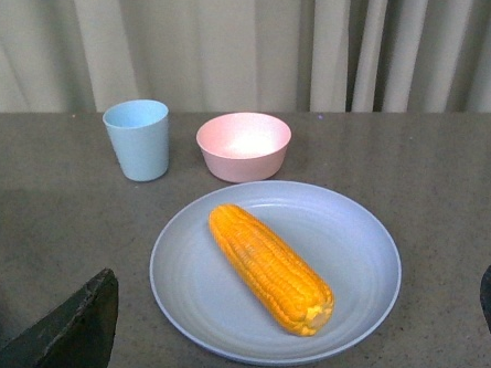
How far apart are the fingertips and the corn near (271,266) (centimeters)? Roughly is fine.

roughly 27 cm

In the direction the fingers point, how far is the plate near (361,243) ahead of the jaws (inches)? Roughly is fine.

roughly 11 in

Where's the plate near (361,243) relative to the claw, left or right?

right

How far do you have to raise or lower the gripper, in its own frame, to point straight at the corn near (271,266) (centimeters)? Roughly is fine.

17 cm down

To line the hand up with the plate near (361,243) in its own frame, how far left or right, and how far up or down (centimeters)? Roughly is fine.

9 cm right, 20 cm down

